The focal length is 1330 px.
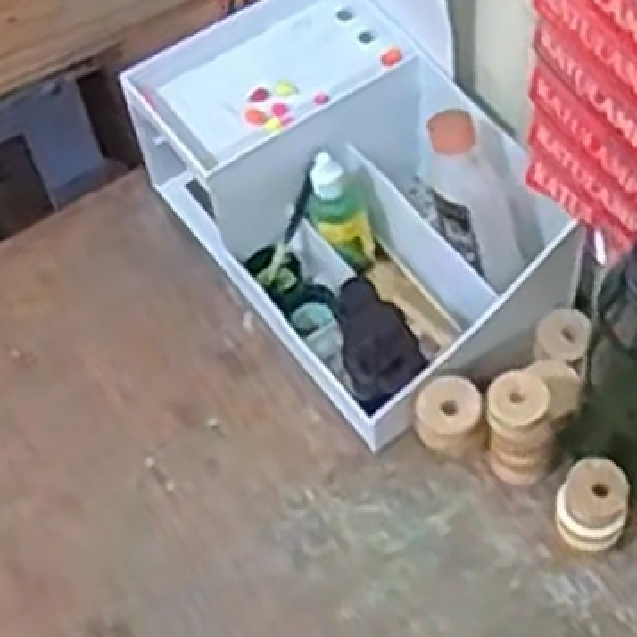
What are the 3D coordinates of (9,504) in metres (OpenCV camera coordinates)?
(-0.159, 0.096, 0.713)

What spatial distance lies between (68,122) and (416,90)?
0.25 m

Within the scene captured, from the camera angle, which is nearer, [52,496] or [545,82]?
[545,82]

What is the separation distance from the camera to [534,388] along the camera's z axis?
0.65 metres

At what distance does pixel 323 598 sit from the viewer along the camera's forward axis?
0.67 m

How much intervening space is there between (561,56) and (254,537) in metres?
0.29

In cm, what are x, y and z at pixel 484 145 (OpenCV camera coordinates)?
(8.4, -8.8, 66.8)

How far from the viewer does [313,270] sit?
754 millimetres

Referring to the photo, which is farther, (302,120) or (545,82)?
(302,120)

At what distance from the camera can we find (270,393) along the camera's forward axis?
0.74m

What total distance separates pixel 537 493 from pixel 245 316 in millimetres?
193

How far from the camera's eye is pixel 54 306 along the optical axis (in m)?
0.77

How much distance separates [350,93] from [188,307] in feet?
0.51

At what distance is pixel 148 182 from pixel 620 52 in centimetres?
36.9

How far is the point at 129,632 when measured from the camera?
0.67 m

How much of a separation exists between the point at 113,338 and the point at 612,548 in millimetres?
297

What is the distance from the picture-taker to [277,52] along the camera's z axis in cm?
75.7

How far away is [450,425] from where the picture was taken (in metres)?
0.67

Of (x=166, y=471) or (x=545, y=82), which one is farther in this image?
(x=166, y=471)

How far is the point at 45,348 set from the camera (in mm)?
760

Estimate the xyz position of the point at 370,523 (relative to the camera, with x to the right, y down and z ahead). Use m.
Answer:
(0.027, 0.105, 0.690)
